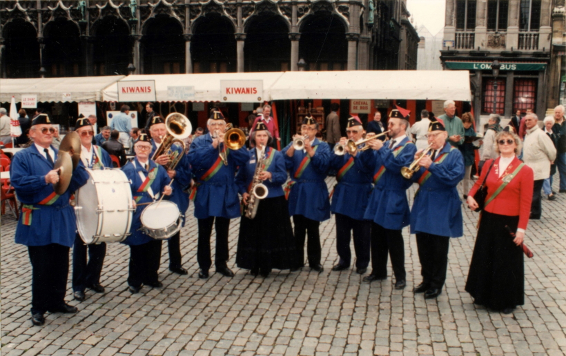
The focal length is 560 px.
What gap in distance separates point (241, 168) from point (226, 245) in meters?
0.97

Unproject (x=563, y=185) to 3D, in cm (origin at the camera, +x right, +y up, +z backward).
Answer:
(626, -18, -1242)

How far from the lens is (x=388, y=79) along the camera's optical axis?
1559cm

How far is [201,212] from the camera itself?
6.56m

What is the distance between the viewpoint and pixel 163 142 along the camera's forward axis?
6.30 metres

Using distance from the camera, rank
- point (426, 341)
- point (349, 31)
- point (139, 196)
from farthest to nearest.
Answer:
point (349, 31) > point (139, 196) > point (426, 341)

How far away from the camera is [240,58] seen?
24.0 meters

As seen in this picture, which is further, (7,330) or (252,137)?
(252,137)

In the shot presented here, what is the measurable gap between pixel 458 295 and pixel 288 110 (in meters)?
12.7

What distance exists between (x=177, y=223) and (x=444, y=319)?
293cm

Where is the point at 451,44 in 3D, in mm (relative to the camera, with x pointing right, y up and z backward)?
(8051, 6398, -26672)

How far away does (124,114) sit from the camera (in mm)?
14703

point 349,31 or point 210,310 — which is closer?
point 210,310

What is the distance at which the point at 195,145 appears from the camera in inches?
262

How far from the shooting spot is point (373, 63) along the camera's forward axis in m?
28.0

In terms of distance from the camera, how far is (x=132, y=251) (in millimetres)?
6164

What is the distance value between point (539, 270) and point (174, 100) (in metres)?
12.4

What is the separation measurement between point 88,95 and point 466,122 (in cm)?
1207

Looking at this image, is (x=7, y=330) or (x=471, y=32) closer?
(x=7, y=330)

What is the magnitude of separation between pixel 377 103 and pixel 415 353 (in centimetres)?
1318

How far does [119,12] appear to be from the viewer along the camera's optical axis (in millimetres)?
24812

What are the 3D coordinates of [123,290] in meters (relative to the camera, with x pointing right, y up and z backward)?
(-1.80, -1.27, -6.31)

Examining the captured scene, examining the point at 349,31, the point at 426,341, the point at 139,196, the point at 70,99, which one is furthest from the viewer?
the point at 349,31
